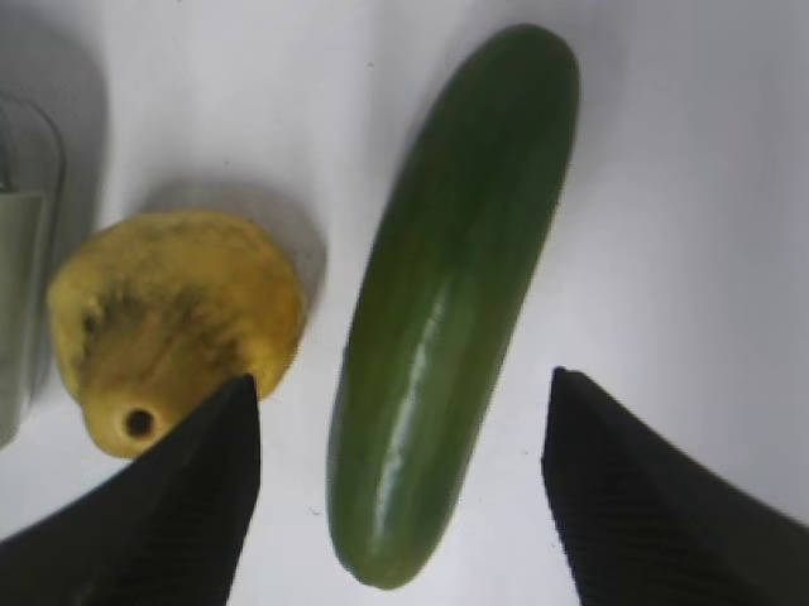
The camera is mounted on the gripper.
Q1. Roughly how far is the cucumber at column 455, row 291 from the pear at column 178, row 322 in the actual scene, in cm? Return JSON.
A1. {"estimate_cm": 7}

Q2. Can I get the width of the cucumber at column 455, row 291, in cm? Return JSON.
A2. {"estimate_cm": 5}

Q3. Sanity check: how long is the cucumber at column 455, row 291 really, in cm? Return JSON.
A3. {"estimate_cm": 18}

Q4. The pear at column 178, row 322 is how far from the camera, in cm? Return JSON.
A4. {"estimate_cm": 16}

